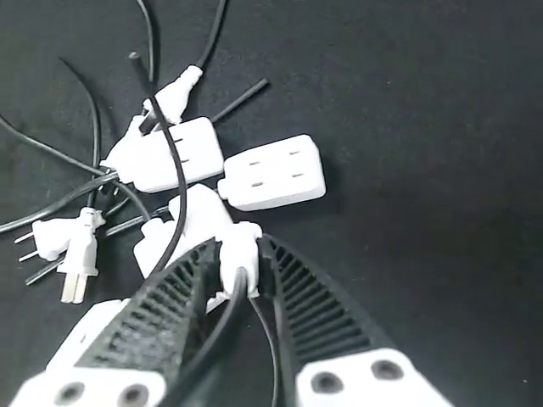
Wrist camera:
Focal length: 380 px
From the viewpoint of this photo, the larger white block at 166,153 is 205 mm away.
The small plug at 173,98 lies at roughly 231 mm from the camera.
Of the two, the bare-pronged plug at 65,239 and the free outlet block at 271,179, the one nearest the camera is the free outlet block.
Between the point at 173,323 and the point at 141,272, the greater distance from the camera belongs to the point at 141,272.
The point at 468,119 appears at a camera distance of 198 mm.
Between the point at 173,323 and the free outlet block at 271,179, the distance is 109 mm.
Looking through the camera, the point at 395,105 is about 209 mm away.
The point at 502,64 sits 202 mm from the camera.
